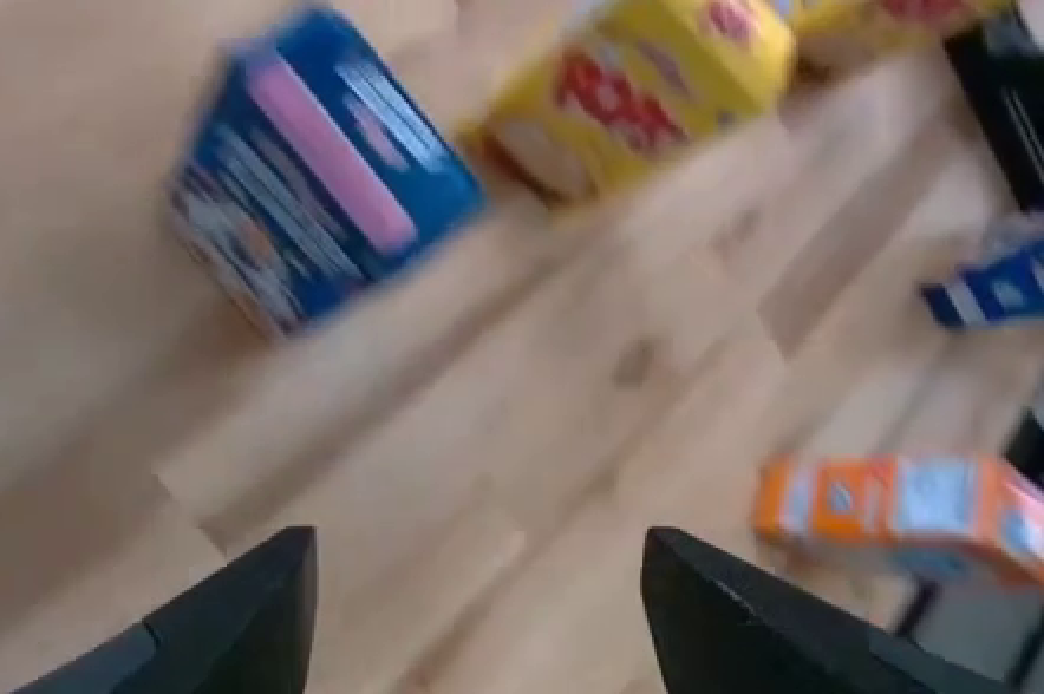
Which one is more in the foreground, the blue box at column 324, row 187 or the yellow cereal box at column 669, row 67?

It looks like the blue box is nearer.

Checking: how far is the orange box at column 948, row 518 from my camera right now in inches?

It's 13.4 inches away.

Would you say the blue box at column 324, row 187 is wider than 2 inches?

yep

